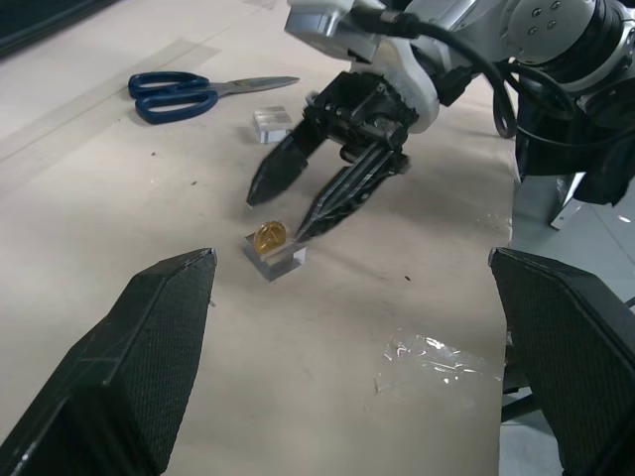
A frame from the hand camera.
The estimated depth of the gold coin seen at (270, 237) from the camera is 254 millimeters.
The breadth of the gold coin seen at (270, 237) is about 22 millimeters.
